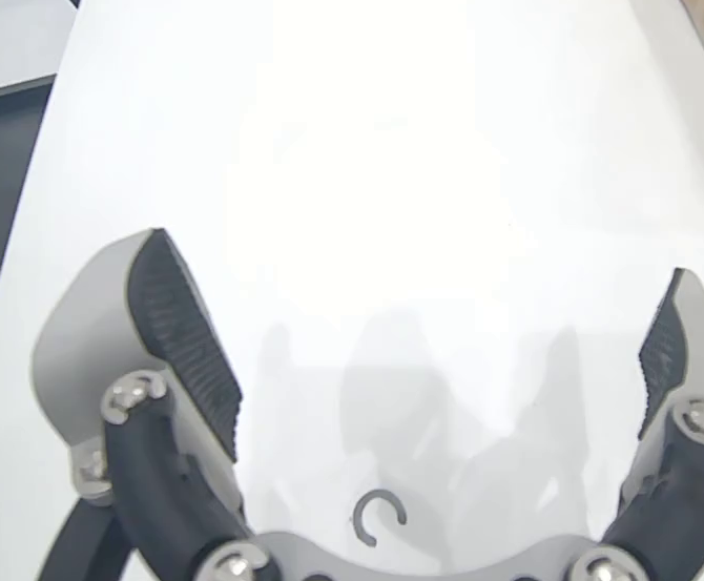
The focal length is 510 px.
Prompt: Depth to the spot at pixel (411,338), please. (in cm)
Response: 20.0 cm

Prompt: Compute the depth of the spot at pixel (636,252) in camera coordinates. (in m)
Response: 0.188 m

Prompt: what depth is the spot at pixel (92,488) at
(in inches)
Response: 3.4 in

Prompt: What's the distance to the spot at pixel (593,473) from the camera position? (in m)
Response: 0.168 m

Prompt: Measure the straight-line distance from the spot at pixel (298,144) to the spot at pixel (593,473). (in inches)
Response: 7.5 in

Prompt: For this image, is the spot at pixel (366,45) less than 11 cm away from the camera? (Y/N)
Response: N

